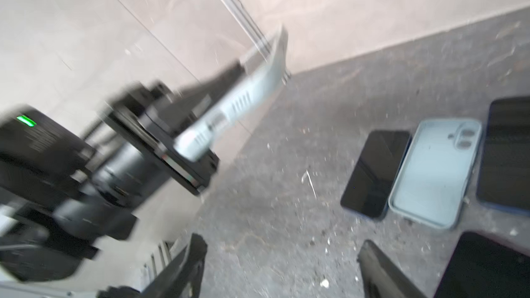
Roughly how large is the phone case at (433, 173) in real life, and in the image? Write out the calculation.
Real size ~ 15.7 cm
Edge pixels: (419, 222), (449, 118)
Size in pixels = sqrt((449 - 419)**2 + (222 - 118)**2) = 108 px
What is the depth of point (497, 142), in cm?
25.7
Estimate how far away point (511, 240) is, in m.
0.203
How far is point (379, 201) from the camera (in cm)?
30.1
